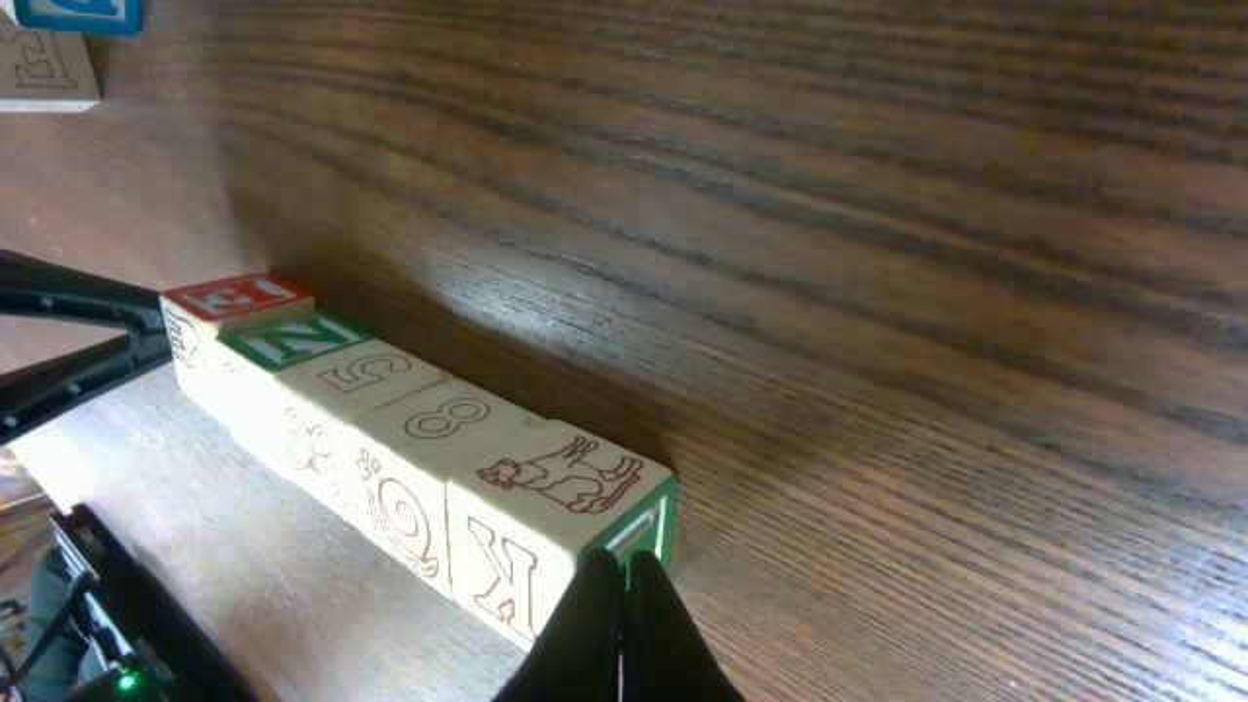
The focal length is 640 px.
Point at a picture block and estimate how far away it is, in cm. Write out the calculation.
Location: (560, 496)
Edge pixels: (452, 582), (653, 462)
Apparent span = √((653 − 452)² + (582 − 462)²) = 234 px
Real span ≈ 4.3 cm
Distance from the camera = focal length × real span / apparent span = 640 × 4.3 / 234 = 11.8 cm
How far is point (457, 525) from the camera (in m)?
0.112
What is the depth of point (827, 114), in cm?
8.4
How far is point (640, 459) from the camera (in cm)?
12.1
